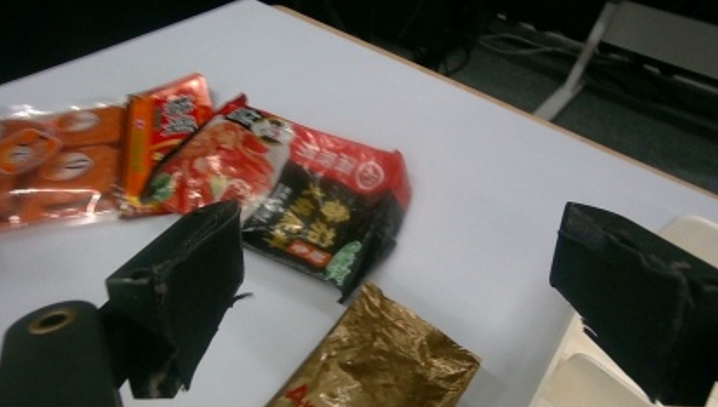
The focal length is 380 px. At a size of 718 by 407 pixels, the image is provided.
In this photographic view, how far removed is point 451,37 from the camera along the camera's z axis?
171.4cm

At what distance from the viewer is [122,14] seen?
3.347 ft

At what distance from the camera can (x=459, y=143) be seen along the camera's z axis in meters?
0.407

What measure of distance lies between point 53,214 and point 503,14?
7.537 ft

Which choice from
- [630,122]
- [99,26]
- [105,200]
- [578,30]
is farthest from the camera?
[578,30]

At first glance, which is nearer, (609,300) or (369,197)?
(609,300)

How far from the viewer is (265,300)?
28.1cm

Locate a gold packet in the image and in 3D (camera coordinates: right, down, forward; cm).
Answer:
(374,364), at (1.0, 9.9, 23.2)

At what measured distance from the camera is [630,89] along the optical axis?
1.670 metres

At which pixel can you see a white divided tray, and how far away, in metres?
[685,233], 0.235 metres

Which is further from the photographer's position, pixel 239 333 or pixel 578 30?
pixel 578 30

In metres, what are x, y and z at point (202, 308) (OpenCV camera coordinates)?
(-0.030, 0.020, 0.073)

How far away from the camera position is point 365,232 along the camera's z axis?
11.55 inches

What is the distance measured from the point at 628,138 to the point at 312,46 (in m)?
1.454

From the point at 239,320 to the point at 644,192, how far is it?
393 millimetres

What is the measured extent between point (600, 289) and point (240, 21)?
62.2 cm

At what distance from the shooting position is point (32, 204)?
31.1 centimetres

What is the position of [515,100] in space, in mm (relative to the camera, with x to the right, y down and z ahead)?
(667, -442, 1607)

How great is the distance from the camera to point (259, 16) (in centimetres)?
58.7
